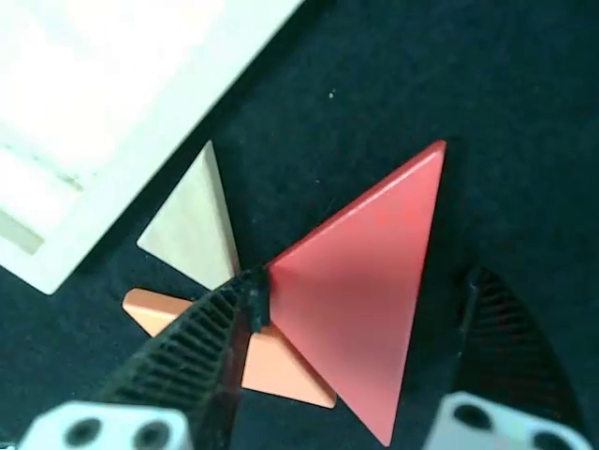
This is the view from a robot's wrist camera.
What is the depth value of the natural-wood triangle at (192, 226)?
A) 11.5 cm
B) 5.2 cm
A) 11.5 cm
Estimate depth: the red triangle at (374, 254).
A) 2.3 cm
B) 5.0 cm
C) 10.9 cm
C) 10.9 cm
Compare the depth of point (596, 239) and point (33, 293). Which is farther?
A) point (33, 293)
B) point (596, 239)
A) point (33, 293)
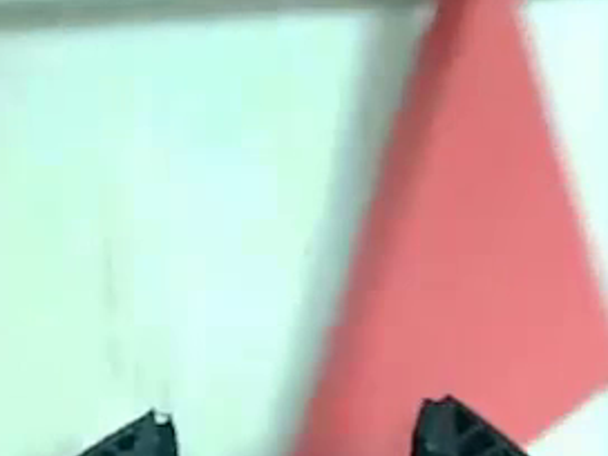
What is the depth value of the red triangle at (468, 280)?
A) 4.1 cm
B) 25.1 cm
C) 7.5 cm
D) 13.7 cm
D) 13.7 cm
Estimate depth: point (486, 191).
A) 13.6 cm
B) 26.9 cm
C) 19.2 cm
A) 13.6 cm
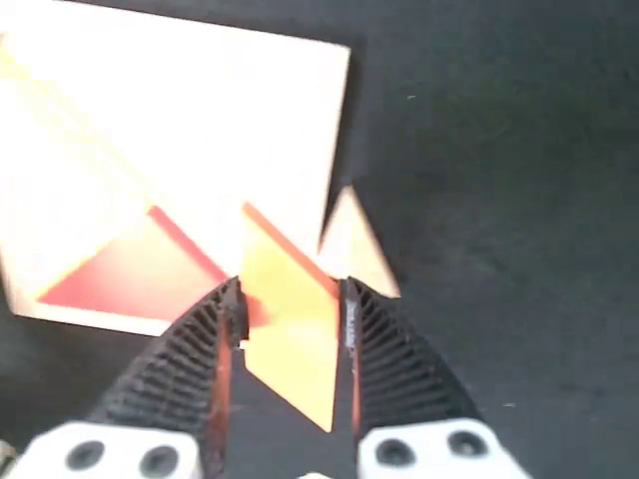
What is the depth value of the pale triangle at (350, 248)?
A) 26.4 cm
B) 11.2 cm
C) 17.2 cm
C) 17.2 cm
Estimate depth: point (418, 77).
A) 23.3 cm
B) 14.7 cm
B) 14.7 cm
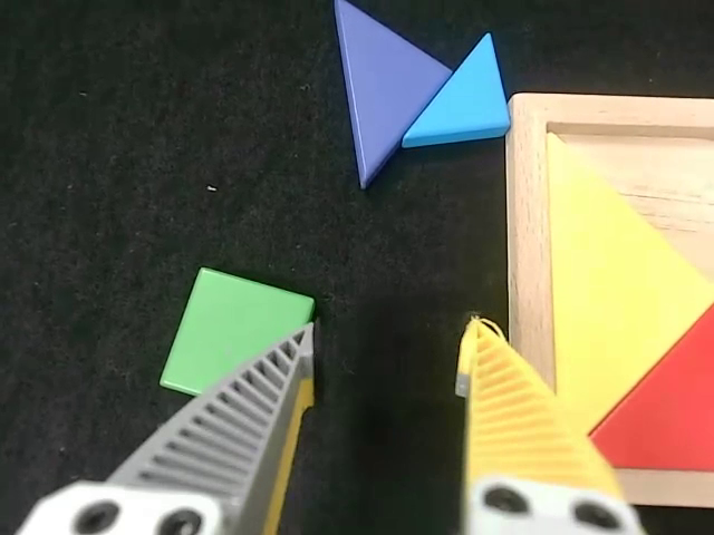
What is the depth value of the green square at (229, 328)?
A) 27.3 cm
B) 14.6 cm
B) 14.6 cm
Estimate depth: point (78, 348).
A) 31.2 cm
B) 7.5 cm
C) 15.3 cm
C) 15.3 cm
